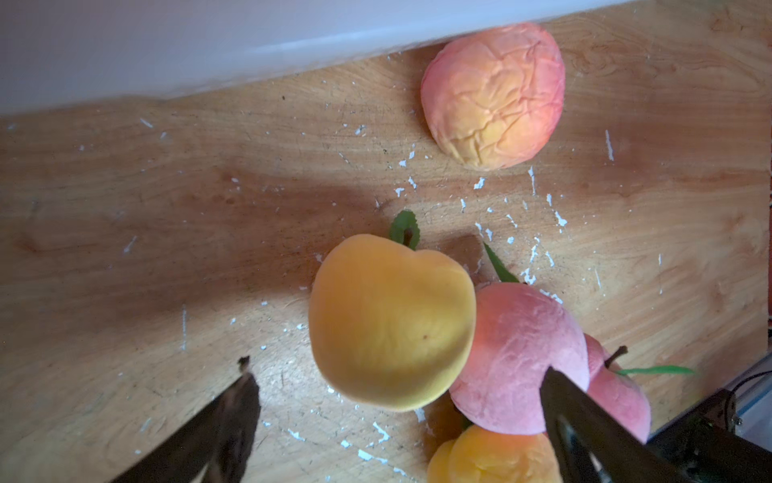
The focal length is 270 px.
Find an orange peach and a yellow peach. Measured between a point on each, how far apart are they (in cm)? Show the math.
Orange peach: pixel (494, 79), depth ≈ 12.4 cm
Yellow peach: pixel (392, 297), depth ≈ 10.0 cm
Offset across the image ≈ 10.0 cm
Depth offset = 12.4 − 10.0 = 2.4 cm
Straight-line distance = √(offset across the image² + depth offset²) = √(10.0² + 2.4²) = 10.3 cm
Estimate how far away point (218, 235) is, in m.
0.136
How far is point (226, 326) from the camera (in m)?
0.140
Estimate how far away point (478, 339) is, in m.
0.136
